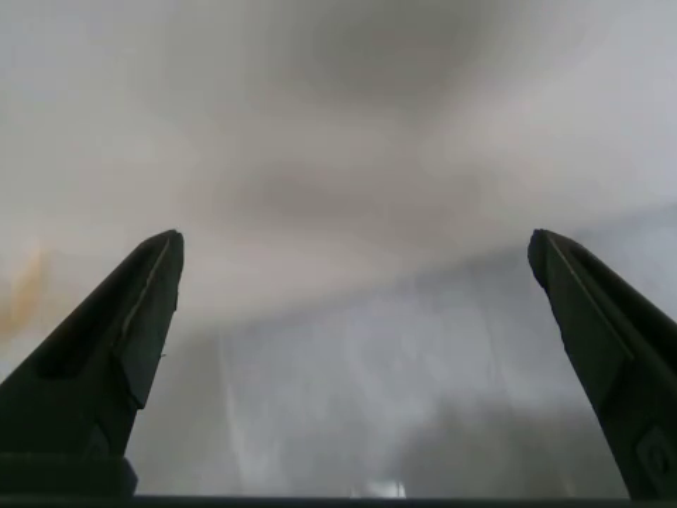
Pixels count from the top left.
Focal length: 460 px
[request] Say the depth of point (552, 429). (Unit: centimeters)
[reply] 63.2 cm
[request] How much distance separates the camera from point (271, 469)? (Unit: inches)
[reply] 35.0 in
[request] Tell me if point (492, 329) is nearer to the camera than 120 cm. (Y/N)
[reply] Y
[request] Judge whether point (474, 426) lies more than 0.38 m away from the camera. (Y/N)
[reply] Y
